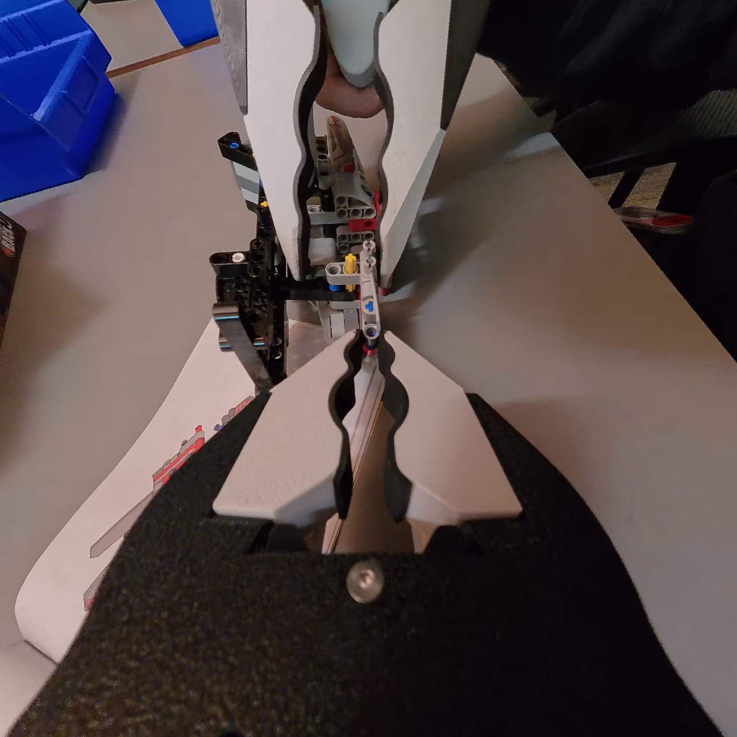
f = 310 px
[request] How far away does the yellow pin at (350, 264) sit from the point where this was shot?
[A] 0.141 meters
[B] 0.086 meters
[reply] A
[request] Which one is more in the foreground, the point at (318, 471) or the thin light grey beam at (370, 306)?
[A] the point at (318, 471)
[B] the thin light grey beam at (370, 306)
[reply] A
[request] Need depth of the point at (84, 198) from the camera.
[A] 0.307 meters
[B] 0.187 meters
[C] 0.826 meters
[D] 0.504 meters
[reply] A
[request] Work out which of the point at (248, 388) and the point at (255, 452) is closer to the camera.
[A] the point at (255, 452)
[B] the point at (248, 388)
[reply] A
